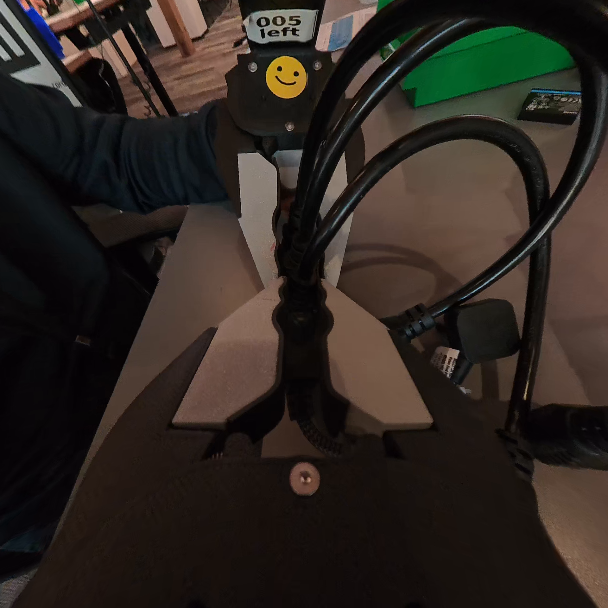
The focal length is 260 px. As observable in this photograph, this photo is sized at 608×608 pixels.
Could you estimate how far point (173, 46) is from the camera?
4.176 m

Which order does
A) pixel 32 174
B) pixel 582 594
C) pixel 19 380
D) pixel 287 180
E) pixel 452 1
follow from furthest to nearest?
pixel 32 174 → pixel 19 380 → pixel 287 180 → pixel 452 1 → pixel 582 594

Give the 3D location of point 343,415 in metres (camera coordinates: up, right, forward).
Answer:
(-0.031, 0.011, 0.070)

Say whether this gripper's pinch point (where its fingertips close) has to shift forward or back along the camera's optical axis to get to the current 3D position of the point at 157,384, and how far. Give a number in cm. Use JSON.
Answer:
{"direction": "back", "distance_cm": 8.0}

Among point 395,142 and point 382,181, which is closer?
point 395,142

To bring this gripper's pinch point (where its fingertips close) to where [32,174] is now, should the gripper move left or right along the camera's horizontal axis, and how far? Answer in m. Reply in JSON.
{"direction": "left", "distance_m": 0.292}

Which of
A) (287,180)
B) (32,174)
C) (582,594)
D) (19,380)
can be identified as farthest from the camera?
(32,174)

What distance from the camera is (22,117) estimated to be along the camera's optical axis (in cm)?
26.6

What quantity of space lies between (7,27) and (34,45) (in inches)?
1.47

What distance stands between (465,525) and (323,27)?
93.2cm

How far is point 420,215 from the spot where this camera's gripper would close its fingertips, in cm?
16.5

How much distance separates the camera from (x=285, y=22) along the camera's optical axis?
13.8cm

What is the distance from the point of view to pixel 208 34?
13.514 ft

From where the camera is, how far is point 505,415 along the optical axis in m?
0.152

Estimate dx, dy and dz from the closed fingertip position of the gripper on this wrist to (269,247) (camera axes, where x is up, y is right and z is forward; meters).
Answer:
(0.022, -0.022, 0.013)

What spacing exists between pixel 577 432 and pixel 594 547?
6.3cm

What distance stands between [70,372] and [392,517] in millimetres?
358

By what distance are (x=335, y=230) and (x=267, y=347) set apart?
0.198ft

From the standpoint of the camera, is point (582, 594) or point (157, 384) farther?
point (157, 384)

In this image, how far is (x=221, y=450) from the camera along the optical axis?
0.205 ft

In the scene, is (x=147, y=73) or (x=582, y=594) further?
(x=147, y=73)

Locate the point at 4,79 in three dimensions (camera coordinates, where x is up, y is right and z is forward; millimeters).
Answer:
(225, -301, 256)

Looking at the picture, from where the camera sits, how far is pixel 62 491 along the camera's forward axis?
285mm

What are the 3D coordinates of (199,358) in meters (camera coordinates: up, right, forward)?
(-0.017, -0.033, 0.082)

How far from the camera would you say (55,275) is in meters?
0.281

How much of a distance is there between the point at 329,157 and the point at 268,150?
8.4 centimetres

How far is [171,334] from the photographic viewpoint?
23.7cm
